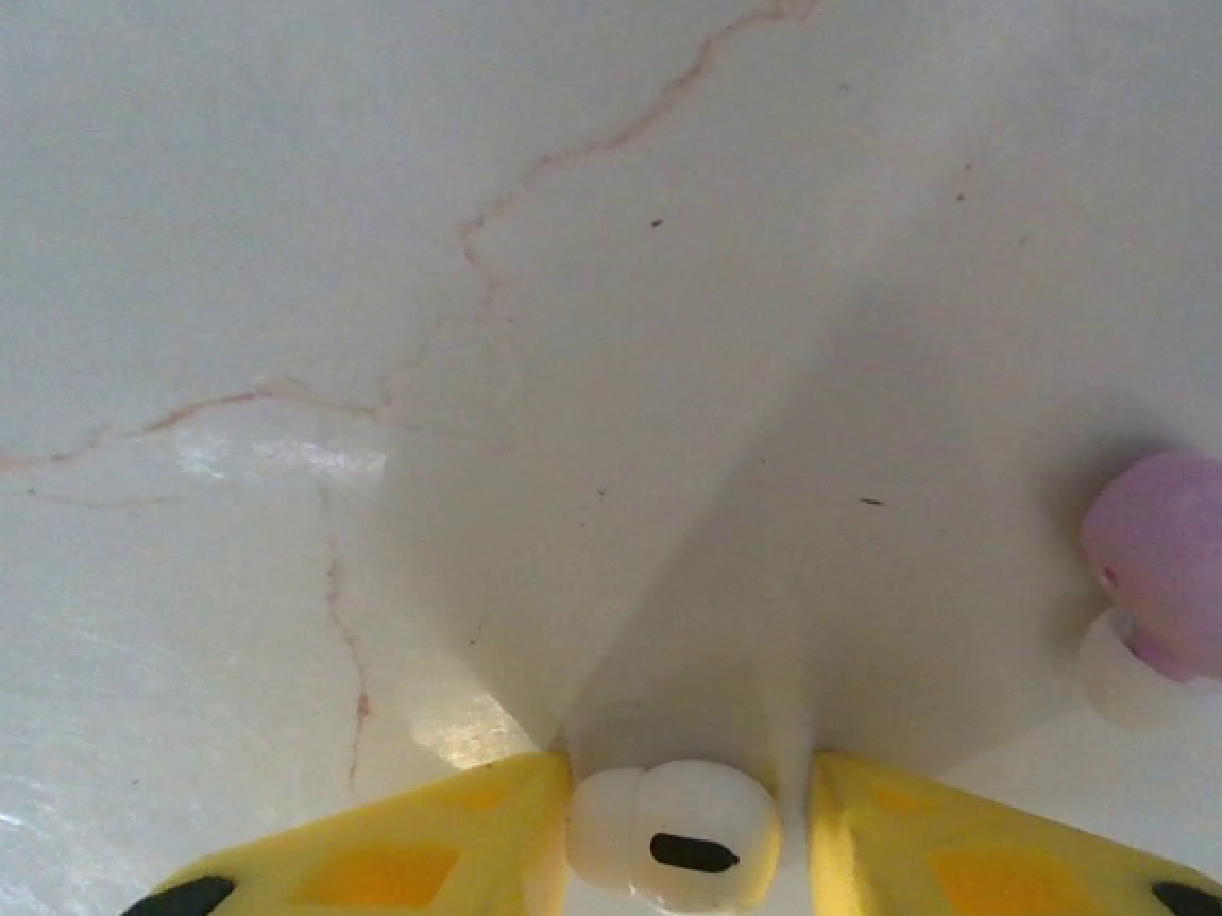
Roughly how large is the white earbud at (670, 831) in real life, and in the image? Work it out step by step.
Actual size ≈ 2.0 cm
Edge pixels: (610, 771), (749, 909)
Size in pixels = √((749 − 610)² + (909 − 771)²) = 196 px
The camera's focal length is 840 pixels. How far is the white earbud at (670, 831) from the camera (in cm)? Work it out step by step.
Distance from the camera = focal length × actual size ÷ size in pixels = 840 × 2.0 ÷ 196 = 8.6 cm
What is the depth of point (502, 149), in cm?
6.1
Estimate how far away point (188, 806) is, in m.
0.093
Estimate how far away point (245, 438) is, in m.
0.072
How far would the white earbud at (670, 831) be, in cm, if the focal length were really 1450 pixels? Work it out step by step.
Distance from the camera = focal length × actual size ÷ size in pixels = 1450 × 2.0 ÷ 196 = 14.8 cm
